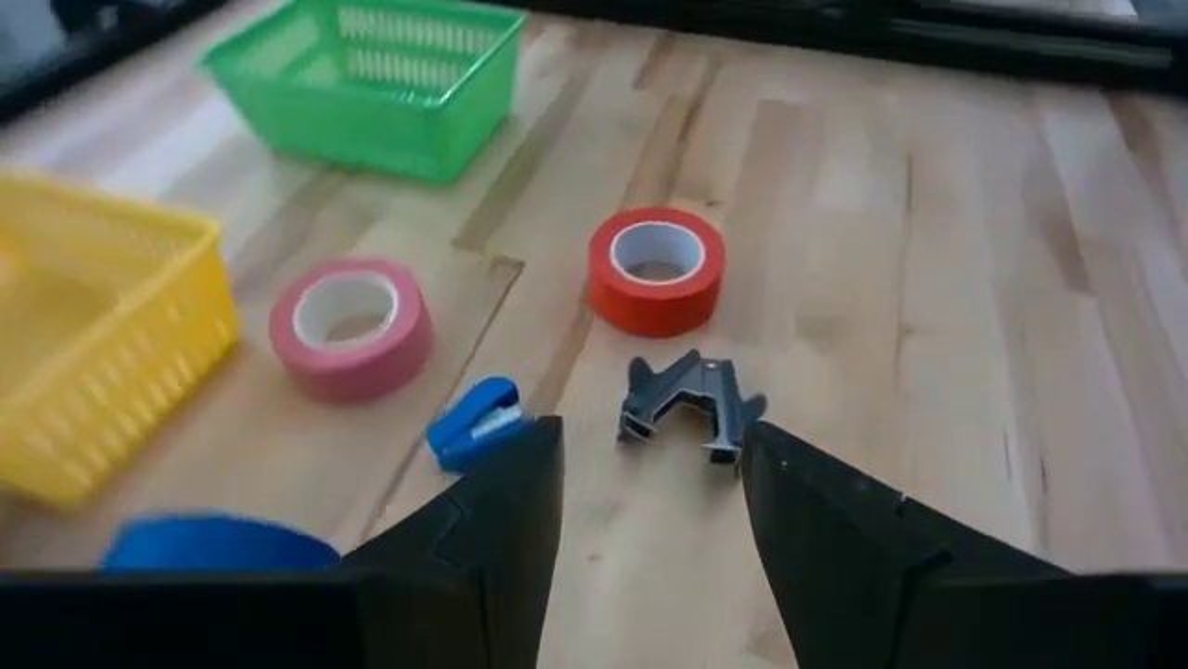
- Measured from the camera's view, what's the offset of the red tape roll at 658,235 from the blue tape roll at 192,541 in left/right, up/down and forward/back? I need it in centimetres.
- 12.9 cm right, 9.9 cm up, 13.3 cm forward
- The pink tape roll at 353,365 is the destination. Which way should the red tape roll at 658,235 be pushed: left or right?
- Left
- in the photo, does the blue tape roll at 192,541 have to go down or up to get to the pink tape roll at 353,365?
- Up
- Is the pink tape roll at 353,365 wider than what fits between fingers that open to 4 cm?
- Yes
